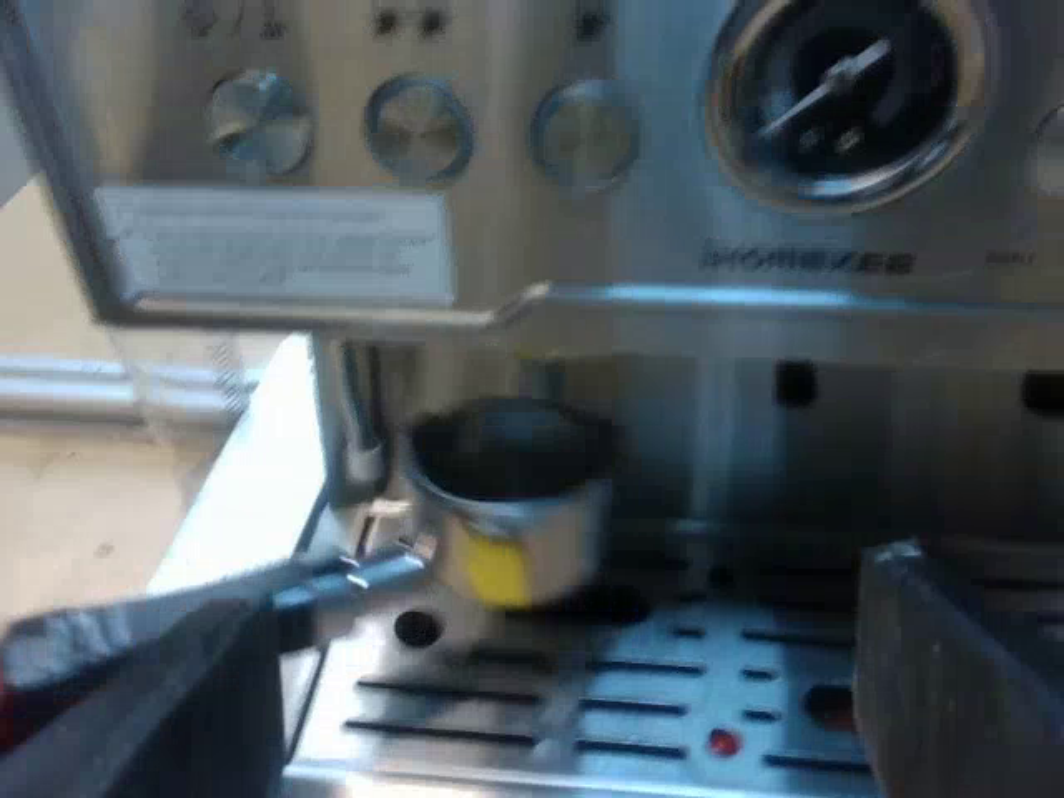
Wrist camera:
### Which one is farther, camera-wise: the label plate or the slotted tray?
slotted tray

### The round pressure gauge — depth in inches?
7

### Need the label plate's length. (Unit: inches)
3

